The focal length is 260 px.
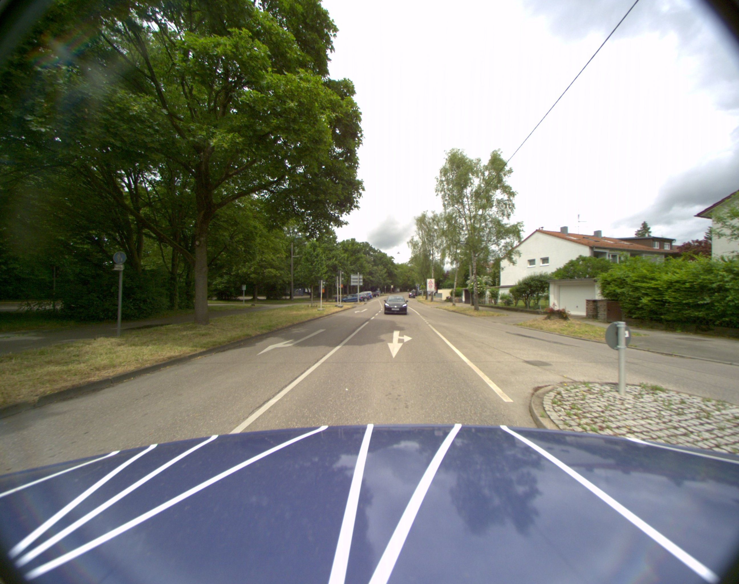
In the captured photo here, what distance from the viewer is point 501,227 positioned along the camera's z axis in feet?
64.7

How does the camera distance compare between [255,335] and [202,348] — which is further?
[255,335]

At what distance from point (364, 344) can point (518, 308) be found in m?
19.2

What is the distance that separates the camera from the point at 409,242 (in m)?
48.8

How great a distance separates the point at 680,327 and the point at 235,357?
1671 centimetres

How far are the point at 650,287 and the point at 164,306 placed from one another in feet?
81.4

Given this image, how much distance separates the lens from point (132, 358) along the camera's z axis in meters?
6.33

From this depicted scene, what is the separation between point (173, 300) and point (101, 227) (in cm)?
580

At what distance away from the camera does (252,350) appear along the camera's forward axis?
323 inches

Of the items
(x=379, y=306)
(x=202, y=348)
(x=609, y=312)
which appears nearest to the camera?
(x=202, y=348)

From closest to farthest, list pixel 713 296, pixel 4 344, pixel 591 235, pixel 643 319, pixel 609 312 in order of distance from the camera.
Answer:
pixel 4 344 → pixel 713 296 → pixel 643 319 → pixel 609 312 → pixel 591 235

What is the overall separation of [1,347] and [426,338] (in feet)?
43.1

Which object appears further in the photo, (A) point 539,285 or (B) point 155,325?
(A) point 539,285

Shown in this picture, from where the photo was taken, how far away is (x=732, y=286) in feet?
28.6

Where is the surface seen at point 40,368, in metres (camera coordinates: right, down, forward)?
(-6.84, 1.51, 5.37)

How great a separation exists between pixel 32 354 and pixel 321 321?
36.4 feet

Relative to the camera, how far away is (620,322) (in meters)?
13.1

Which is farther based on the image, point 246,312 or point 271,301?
point 271,301

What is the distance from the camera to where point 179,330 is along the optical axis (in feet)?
34.0

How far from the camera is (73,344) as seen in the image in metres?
7.98

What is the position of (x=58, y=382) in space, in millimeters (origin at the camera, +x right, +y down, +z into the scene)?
(-5702, 1593, 4739)

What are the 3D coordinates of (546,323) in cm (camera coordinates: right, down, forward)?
(846, 136, 1252)

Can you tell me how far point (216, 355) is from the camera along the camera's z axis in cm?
749
